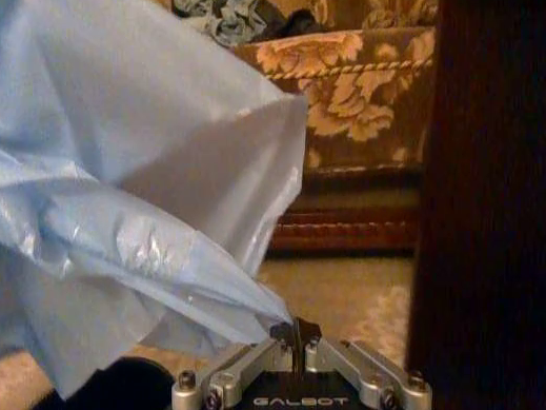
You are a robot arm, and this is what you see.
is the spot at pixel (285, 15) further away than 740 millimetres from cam yes
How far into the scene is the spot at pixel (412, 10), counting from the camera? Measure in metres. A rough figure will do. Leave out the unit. 1.23
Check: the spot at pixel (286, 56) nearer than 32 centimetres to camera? no
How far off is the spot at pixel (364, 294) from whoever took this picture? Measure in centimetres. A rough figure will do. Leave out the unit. 91
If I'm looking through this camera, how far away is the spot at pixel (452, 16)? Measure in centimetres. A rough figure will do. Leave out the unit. 41
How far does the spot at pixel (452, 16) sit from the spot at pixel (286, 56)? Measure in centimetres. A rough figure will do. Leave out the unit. 42
